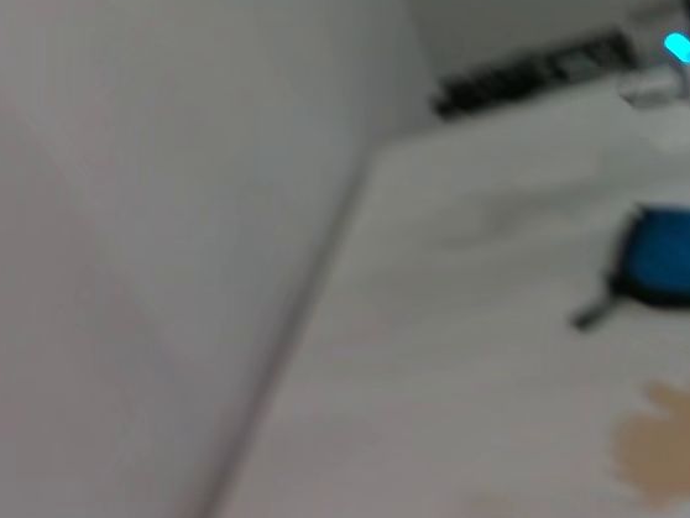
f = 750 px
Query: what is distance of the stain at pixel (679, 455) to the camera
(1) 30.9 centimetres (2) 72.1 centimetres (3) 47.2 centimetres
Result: 3
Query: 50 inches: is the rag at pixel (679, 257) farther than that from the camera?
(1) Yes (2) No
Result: 2
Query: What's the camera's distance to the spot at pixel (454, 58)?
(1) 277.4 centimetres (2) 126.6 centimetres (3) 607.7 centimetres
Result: 2
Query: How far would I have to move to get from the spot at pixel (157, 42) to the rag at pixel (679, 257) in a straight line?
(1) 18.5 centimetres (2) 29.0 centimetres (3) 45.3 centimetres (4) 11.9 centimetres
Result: 3
